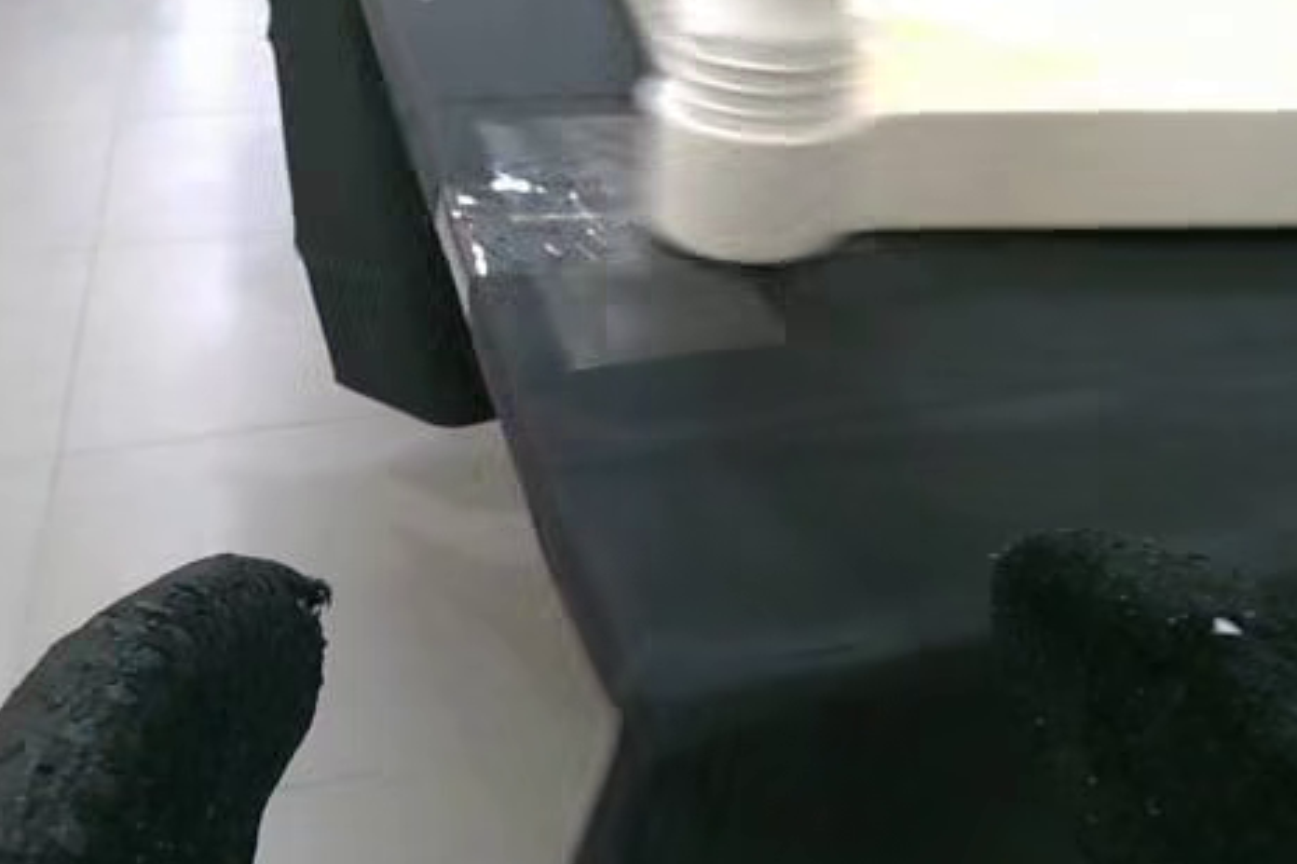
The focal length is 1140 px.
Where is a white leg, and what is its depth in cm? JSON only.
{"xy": [750, 104], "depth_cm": 24.8}
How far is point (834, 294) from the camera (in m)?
0.26
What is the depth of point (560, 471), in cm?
21.3
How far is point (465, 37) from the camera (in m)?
0.40
